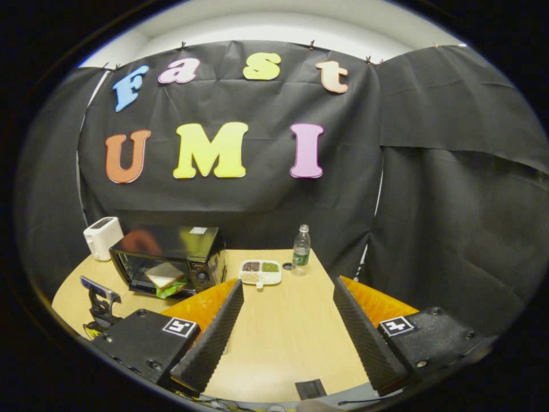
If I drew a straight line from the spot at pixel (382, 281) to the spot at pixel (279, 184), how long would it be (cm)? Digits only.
82.4

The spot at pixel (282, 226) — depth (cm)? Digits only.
90.9

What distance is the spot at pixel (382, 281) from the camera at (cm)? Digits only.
80.5

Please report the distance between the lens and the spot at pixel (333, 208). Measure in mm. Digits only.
919

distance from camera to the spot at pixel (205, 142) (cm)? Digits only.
77.2

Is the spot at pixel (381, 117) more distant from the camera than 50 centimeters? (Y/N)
Y

